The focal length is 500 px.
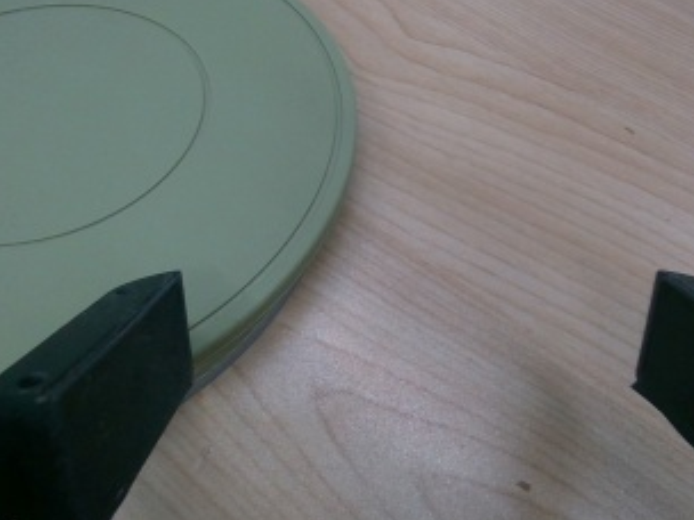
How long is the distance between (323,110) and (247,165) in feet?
0.087

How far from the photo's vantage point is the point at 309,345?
117 mm

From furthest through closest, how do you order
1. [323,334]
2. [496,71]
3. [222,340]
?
[496,71], [323,334], [222,340]

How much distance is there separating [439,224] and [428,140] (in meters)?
0.030

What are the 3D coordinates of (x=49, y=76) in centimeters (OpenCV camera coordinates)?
(-7.2, -4.5, 12.4)

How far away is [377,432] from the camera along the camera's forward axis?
10.8cm

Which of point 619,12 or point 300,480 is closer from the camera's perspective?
point 300,480

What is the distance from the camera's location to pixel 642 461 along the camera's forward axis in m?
0.107

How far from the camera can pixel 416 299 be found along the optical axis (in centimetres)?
12.4

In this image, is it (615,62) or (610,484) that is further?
(615,62)

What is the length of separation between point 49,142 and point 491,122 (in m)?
0.120

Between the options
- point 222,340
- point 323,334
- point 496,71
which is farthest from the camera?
point 496,71

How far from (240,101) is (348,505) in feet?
0.310

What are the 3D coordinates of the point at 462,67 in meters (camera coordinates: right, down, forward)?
(0.039, -0.065, 0.166)

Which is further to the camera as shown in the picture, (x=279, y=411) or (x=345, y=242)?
(x=345, y=242)

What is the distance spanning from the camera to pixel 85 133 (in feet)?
0.371

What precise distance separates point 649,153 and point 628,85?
0.101ft

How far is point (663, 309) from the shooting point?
7.8 centimetres

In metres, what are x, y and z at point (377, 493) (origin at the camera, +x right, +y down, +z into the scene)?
(0.006, 0.048, 0.102)

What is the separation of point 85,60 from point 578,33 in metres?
0.163

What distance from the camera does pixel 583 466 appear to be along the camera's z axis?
106 mm

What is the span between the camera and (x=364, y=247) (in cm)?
13.0

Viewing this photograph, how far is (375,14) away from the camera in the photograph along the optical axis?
0.178 meters
